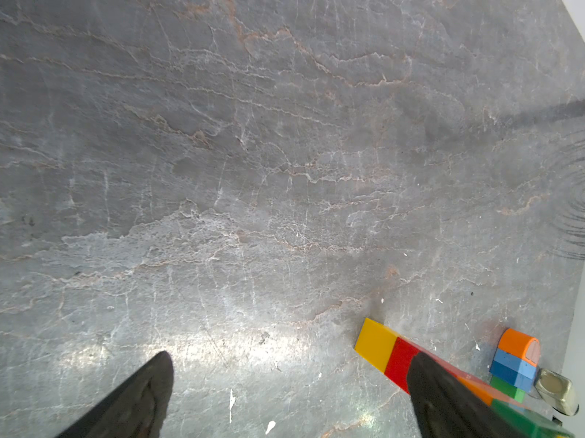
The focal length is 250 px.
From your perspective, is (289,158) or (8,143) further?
(289,158)

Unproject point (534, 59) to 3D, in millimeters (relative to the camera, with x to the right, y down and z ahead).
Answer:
(351, -216, 357)

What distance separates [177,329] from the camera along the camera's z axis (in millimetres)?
162

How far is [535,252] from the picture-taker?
1.385ft

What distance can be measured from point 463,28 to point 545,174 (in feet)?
0.991

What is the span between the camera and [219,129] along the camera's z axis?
16.3cm

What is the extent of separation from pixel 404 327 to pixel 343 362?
0.087 metres

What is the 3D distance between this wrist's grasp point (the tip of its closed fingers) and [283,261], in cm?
10.2

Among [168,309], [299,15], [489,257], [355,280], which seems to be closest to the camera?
[168,309]

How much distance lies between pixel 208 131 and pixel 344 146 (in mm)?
112

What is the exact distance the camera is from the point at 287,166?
189 millimetres

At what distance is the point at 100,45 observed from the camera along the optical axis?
0.433 feet

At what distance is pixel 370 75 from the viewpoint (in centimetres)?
21.9

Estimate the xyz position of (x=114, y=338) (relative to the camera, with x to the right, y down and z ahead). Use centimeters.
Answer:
(-10.6, 6.7, 14.5)

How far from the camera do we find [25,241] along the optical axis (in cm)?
12.4

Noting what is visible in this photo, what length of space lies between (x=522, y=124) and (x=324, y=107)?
13.84 inches

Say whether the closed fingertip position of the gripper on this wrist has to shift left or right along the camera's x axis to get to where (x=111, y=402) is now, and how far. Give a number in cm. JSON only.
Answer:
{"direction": "left", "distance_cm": 5.1}

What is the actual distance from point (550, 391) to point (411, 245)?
0.496 metres

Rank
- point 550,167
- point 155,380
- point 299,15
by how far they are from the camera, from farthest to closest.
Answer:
point 550,167
point 299,15
point 155,380

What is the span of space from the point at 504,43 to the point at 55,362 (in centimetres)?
52.5

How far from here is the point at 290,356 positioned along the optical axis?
204 mm

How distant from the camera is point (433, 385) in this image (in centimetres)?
7.9

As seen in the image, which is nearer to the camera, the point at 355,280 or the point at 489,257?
the point at 355,280

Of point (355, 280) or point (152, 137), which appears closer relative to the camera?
point (152, 137)

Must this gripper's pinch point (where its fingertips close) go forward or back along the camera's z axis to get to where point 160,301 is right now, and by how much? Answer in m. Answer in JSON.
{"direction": "forward", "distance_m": 0.061}

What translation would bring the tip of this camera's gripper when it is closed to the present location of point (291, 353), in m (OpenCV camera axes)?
(-0.001, 0.055, 0.110)

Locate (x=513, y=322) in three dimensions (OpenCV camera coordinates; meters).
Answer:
(0.370, 0.162, 0.407)
